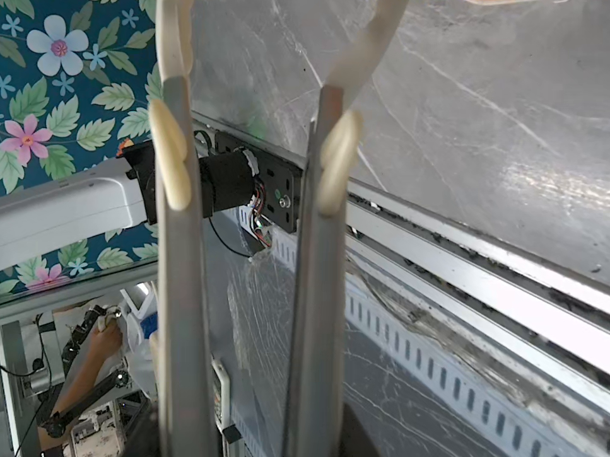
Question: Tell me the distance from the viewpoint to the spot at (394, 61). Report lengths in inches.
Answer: Roughly 12.1 in.

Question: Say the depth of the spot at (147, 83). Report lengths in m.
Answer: Roughly 0.708 m.

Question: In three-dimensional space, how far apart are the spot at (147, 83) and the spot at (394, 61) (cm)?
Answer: Roughly 54.4 cm.

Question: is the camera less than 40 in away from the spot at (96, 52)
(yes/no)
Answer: Yes.

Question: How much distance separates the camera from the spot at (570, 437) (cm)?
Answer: Roughly 26.7 cm.

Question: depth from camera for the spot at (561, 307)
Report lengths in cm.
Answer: Roughly 25.8 cm.

